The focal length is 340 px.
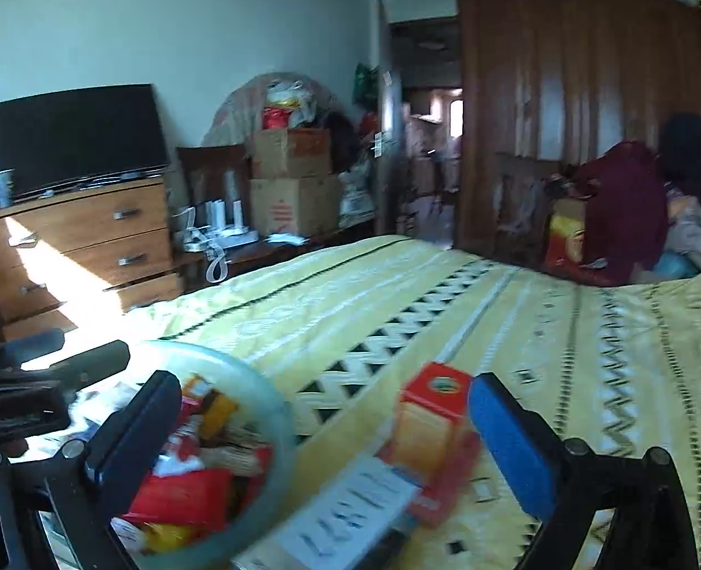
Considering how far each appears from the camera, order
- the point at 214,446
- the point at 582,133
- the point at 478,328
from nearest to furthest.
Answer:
the point at 214,446
the point at 478,328
the point at 582,133

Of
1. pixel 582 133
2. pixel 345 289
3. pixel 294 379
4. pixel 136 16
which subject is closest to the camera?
pixel 294 379

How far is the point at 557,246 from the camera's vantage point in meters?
1.493

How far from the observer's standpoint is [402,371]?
2.015 ft

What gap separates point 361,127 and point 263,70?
3.434 feet

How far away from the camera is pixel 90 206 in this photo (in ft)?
3.091

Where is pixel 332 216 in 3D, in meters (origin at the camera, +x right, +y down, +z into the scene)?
(-0.103, -0.408, 2.007)

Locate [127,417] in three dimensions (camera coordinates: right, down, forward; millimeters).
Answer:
(-58, 36, 72)

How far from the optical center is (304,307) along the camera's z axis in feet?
2.676

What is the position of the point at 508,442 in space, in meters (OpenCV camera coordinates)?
(0.044, 0.043, 0.080)

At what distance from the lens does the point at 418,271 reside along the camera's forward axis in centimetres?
108.8

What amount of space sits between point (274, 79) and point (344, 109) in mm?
812

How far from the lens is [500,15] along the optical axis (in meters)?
1.491

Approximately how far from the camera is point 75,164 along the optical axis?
0.968m

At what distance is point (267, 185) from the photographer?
68.54 inches

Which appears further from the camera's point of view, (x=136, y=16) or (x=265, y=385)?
(x=136, y=16)

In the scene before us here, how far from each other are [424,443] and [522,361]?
1.323 ft

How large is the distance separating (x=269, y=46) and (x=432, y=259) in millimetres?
1773

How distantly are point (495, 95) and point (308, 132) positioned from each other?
46.18 inches

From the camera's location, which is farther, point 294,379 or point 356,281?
point 356,281

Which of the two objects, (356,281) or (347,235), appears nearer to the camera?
(356,281)

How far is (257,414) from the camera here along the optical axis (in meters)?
0.363

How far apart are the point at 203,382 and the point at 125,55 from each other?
5.632ft
